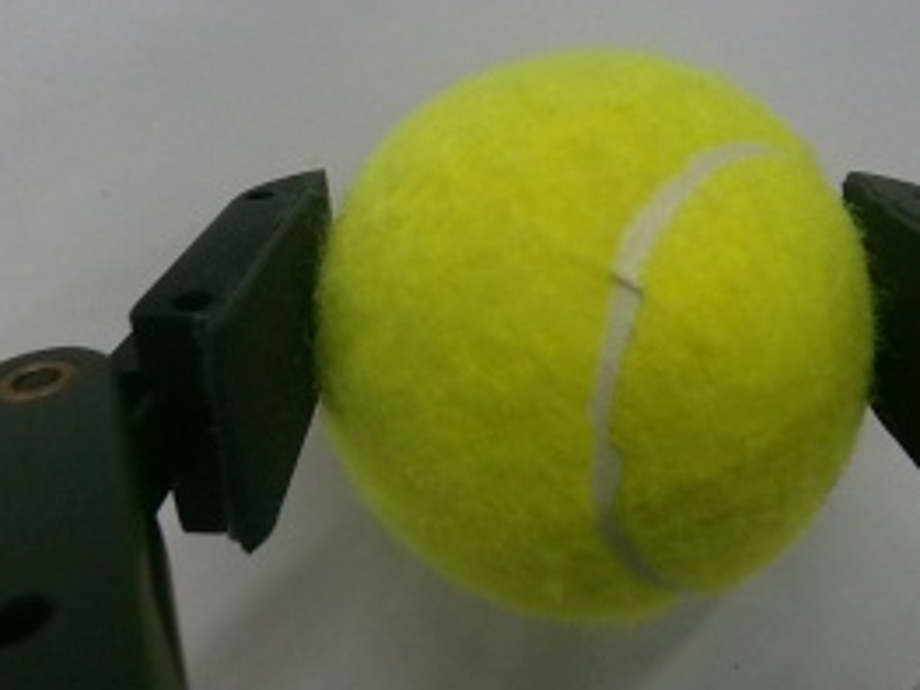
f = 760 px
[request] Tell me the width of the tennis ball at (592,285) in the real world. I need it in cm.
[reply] 5 cm
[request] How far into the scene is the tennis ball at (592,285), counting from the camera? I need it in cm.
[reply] 6 cm
